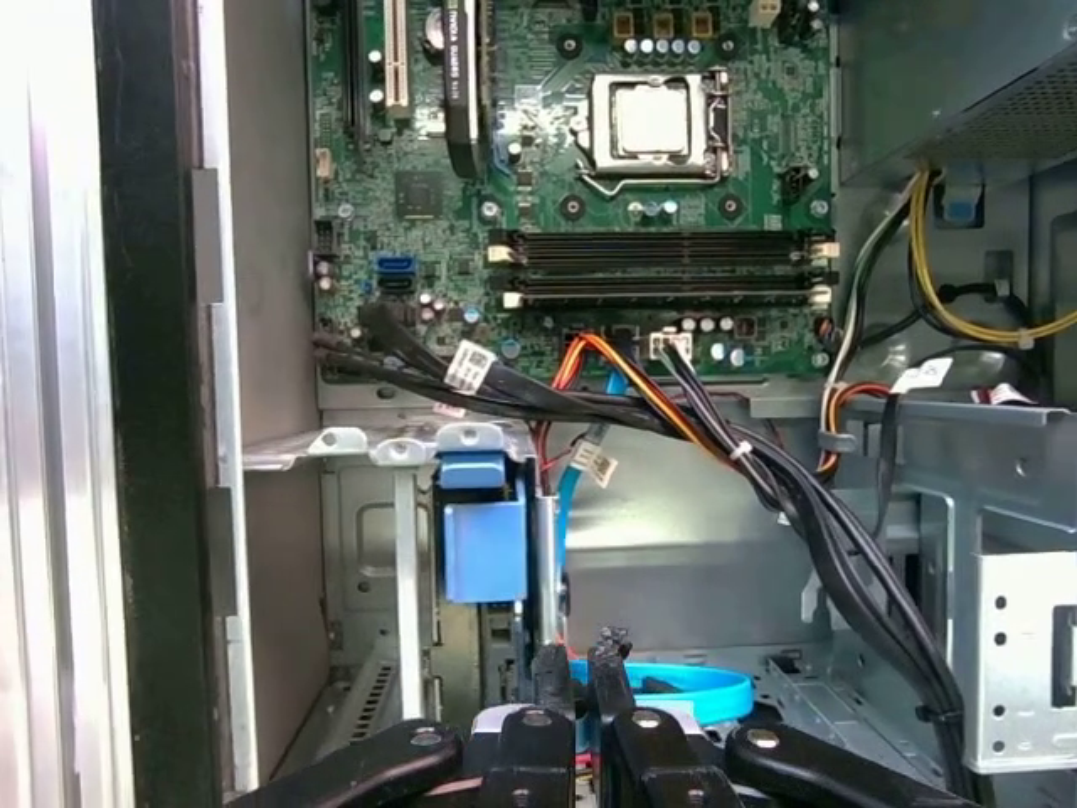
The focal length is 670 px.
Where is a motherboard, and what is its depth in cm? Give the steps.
Position in the image: (541, 172)
Endpoints: (313, 190), (830, 190)
Size in the image = 830 - 313 = 517 px
True size: about 24.5 cm
Distance = focal length * true size / size in the image = 670 * 24.5 / 517 = 31.8 cm
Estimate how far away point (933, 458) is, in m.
0.249
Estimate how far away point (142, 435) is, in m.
0.153
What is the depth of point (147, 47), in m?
0.149
